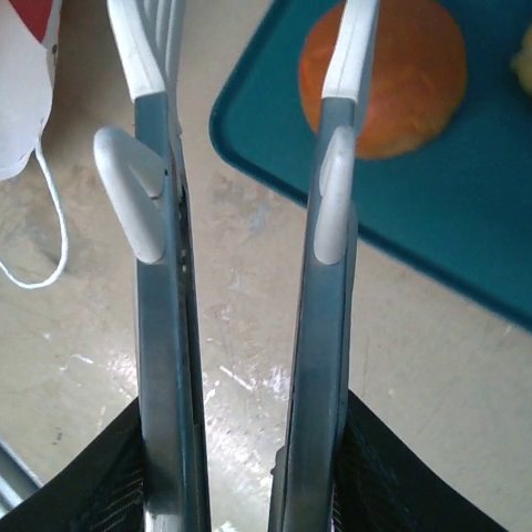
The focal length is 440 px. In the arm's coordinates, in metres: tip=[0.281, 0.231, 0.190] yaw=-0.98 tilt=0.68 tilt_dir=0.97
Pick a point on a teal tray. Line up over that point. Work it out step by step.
Teal tray: pixel (486, 207)
Going straight down, the gripper lands at: (245, 411)
Gap right in the picture ~ 0.091 m
Gap up in the picture ~ 0.084 m
Picture right, in the arm's axes = (cos(yaw), sin(yaw)) = (cos(-0.98), sin(-0.98)) = (0.557, -0.830)
Picture up, in the arm's axes = (-sin(yaw), cos(yaw)) = (0.830, 0.557)
Move = gap right * picture right + gap up * picture up = 0.091 * (0.557, -0.830) + 0.084 * (0.830, 0.557) = (0.120, -0.029) m
Target = tip + move = (0.281, 0.231) + (0.120, -0.029) = (0.401, 0.202) m
Distance to move = sqrt(0.120**2 + (-0.029)**2) = 0.123 m
Lined up to begin with (within 0.02 m)? 0.123 >= 0.02, so no
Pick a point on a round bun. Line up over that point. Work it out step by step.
Round bun: pixel (419, 72)
Going straight down, the gripper lands at: (245, 411)
Gap right in the picture ~ 0.055 m
Gap up in the picture ~ 0.147 m
Picture right, in the arm's axes = (cos(yaw), sin(yaw)) = (cos(-0.98), sin(-0.98)) = (0.557, -0.830)
Picture up, in the arm's axes = (-sin(yaw), cos(yaw)) = (0.830, 0.557)
Move = gap right * picture right + gap up * picture up = 0.055 * (0.557, -0.830) + 0.147 * (0.830, 0.557) = (0.153, 0.036) m
Target = tip + move = (0.281, 0.231) + (0.153, 0.036) = (0.434, 0.267) m
Distance to move = sqrt(0.153**2 + 0.036**2) = 0.157 m
Lined up to begin with (within 0.02 m)? 0.157 >= 0.02, so no
